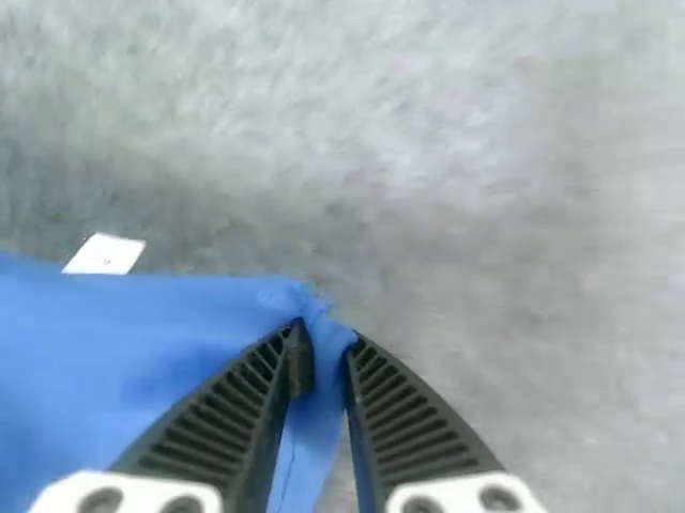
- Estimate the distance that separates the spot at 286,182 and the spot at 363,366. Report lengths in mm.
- ~136mm
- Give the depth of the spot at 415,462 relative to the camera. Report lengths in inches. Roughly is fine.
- ~3in
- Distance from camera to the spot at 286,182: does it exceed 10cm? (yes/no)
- Yes
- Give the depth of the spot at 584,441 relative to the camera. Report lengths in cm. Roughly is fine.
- ~27cm
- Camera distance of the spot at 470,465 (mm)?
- ~83mm
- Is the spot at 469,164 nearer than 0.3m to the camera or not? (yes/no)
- Yes
